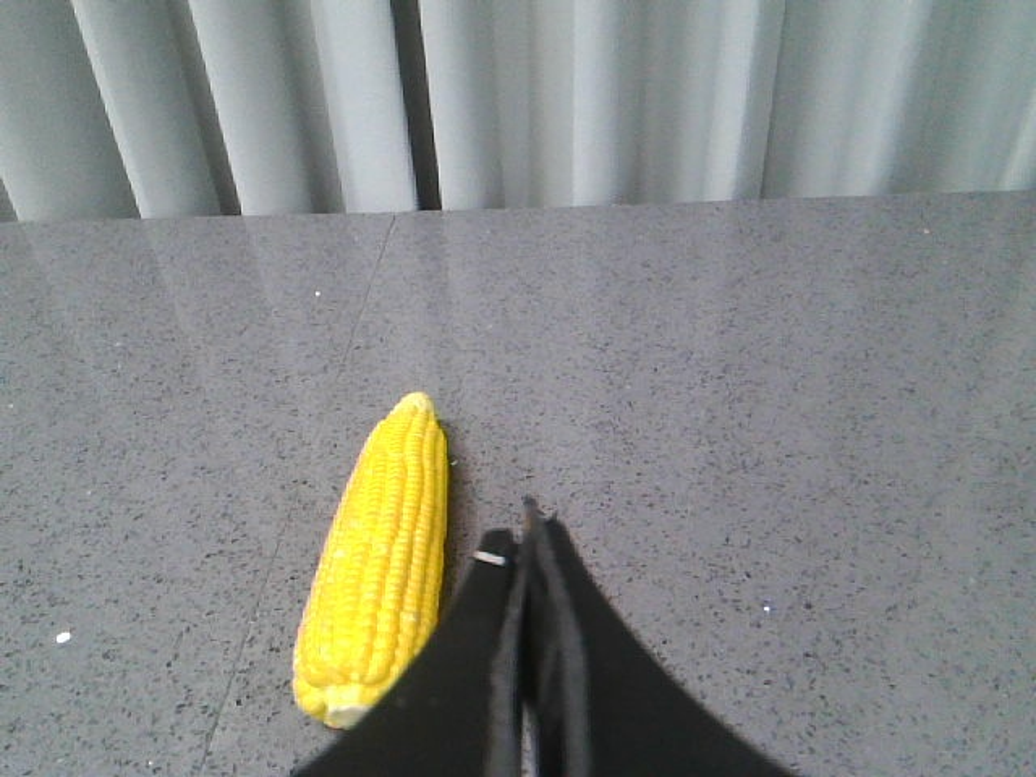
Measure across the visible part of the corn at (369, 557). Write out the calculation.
Actual size ≈ 4.9 cm
Opposite edges: (325, 543), (441, 580)
Size in pixels = √((441 - 325)² + (580 - 543)²) = 122 px
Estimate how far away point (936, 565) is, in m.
0.35
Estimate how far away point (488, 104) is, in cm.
65.0
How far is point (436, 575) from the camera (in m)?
0.32
